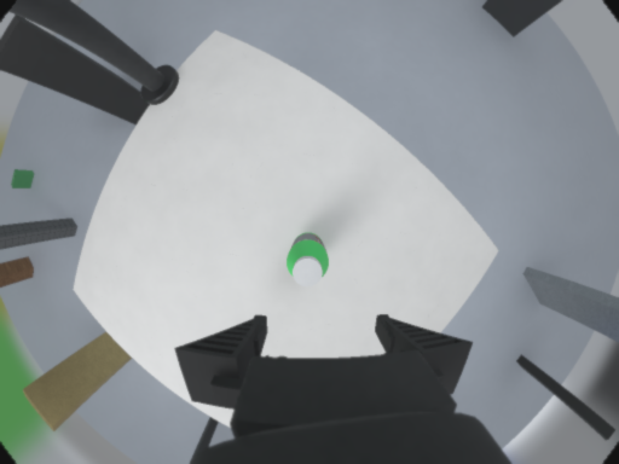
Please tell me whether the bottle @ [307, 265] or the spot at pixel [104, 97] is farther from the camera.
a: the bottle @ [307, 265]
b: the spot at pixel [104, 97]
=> b
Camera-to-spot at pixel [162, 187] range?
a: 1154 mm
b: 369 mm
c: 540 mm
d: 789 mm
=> b
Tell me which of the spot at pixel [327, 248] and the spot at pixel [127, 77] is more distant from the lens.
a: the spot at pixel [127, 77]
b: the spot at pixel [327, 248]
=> a
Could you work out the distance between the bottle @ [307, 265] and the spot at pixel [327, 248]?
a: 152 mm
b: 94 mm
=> a
